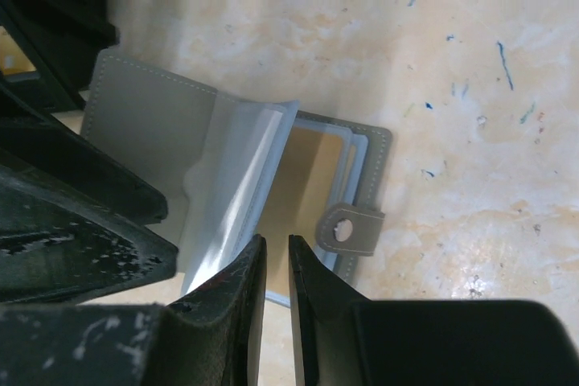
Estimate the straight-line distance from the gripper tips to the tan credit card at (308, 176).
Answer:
0.045 m
